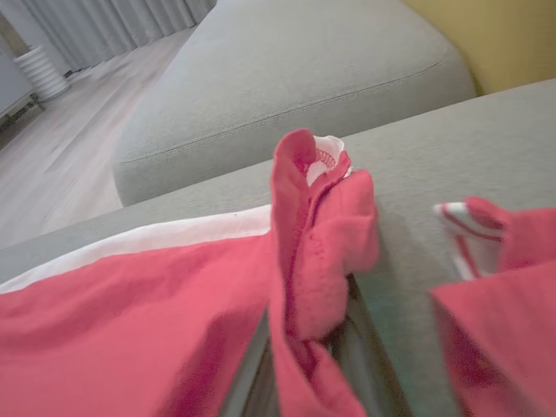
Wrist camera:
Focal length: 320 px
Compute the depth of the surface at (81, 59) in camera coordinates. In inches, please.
Roughly 134 in
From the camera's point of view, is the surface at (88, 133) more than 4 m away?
Nope
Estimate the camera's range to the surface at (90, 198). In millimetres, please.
Roughly 1249 mm
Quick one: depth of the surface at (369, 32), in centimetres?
Roughly 49 cm
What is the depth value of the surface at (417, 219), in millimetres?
Roughly 171 mm
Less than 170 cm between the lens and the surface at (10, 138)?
Nope
